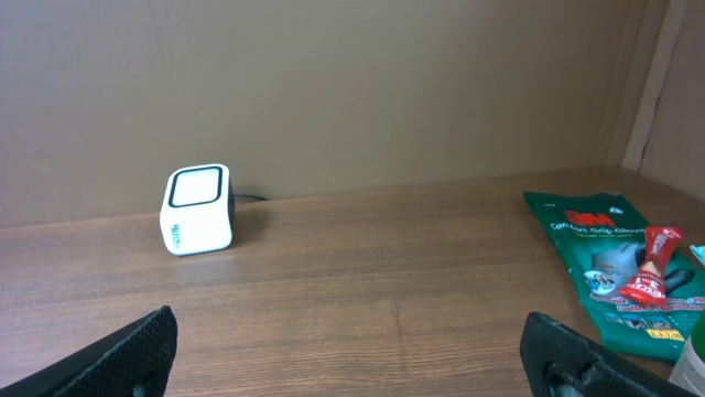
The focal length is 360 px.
Input: Work out how far the spot at (132, 81) is from the spot at (153, 75). Give it in millimetres. Just the number.
Output: 34
Input: quick q: the spot at (132, 81) under 300 mm from the cam?
Output: no
Input: Compute the depth of the spot at (474, 17) in camera coordinates. Give it in millimetres. Just the number.
Output: 540
Input: The spot at (45, 319) or the spot at (377, 196), which one's closer?
Output: spot at (45, 319)
